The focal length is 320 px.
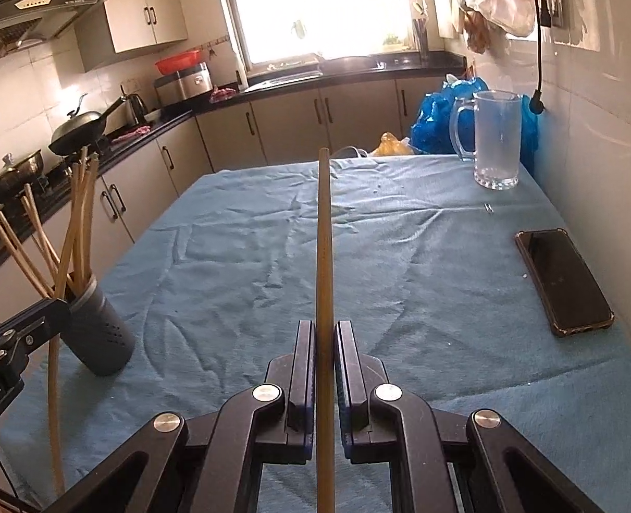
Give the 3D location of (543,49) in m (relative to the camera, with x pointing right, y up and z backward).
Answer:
(0.485, 0.435, -0.440)

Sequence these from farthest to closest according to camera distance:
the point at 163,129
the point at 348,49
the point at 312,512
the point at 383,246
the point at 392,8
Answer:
the point at 348,49, the point at 392,8, the point at 163,129, the point at 383,246, the point at 312,512

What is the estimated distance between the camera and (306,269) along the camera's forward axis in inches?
15.26

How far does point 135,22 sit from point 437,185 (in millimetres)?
1921

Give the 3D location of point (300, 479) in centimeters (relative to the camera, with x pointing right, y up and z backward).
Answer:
(-1.2, -16.4, -19.4)

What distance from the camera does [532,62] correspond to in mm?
516

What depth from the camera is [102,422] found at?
0.24 metres

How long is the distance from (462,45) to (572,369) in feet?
4.86

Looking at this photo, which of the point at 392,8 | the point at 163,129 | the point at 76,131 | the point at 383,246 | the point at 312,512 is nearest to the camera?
the point at 312,512

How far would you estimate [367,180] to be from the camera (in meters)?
0.55

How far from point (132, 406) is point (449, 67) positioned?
1.58 metres

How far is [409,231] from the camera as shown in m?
0.41

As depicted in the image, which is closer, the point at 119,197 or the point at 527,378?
the point at 527,378

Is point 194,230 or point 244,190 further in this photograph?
point 244,190

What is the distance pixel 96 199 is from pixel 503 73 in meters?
1.49

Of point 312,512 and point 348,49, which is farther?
point 348,49

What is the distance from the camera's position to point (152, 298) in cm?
39.6

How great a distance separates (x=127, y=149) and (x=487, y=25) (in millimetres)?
1448

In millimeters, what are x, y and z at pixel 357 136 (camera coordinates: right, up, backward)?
(209, 596, -1504)

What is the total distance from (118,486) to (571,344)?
335 millimetres

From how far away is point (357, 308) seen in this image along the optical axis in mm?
324

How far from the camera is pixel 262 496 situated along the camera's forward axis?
0.610ft

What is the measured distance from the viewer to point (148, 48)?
1493 millimetres
